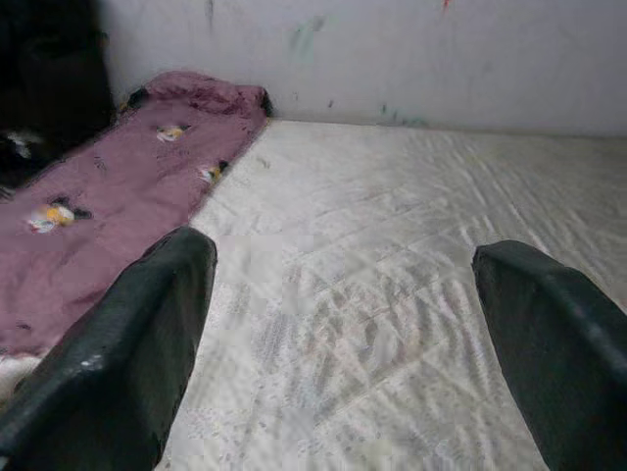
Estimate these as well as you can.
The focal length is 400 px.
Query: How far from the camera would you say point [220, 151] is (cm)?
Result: Roughly 105.5 cm
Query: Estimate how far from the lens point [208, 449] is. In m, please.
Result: Roughly 0.432 m
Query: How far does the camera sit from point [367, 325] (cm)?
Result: Roughly 58.1 cm
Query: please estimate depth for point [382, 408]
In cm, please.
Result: Roughly 46.7 cm
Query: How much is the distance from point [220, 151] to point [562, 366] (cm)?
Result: Roughly 105.3 cm
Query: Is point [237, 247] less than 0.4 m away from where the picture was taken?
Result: No
